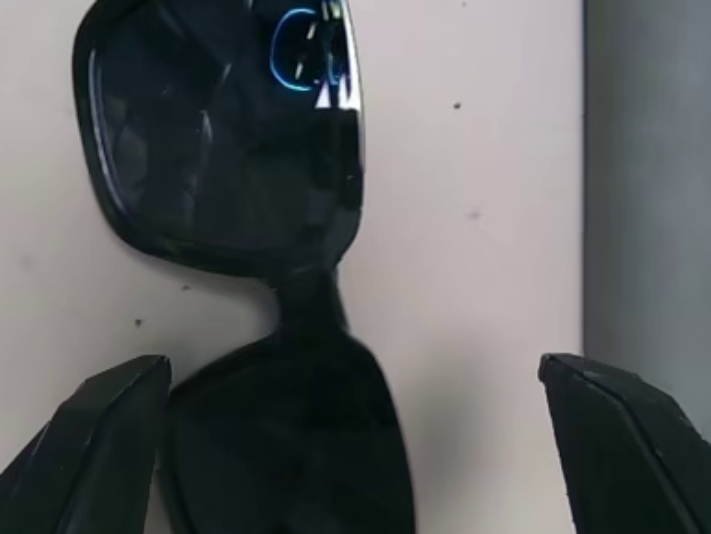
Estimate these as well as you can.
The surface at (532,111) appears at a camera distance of 18.0 cm.
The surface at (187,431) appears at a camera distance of 14.6 cm.
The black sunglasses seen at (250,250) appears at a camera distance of 14.0 cm.
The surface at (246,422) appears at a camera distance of 14.5 cm.
